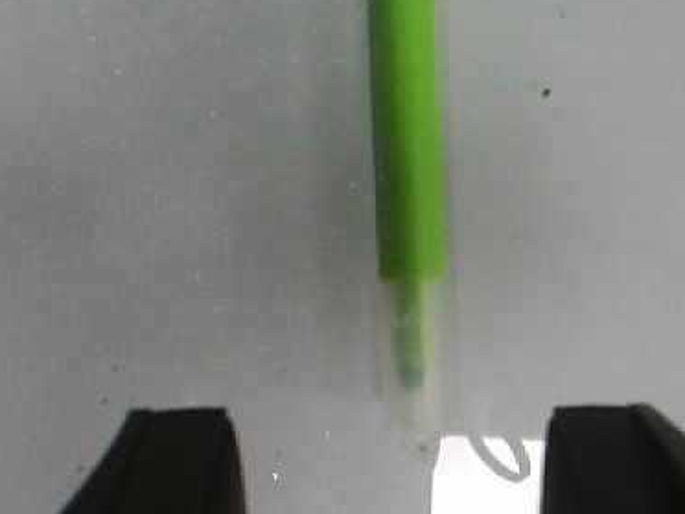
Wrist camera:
Input: Estimate how far from the lens the spot at <275, 124> is.
Output: about 22.5 cm
Input: does the camera sit more than 50 cm from the spot at <514, 404>
Output: no
Input: Compute the depth of the spot at <665, 314> in camera coordinates.
Output: about 22.3 cm
Input: Check whether the distance from the camera to the spot at <186, 120> exceeds 10 cm.
Output: yes
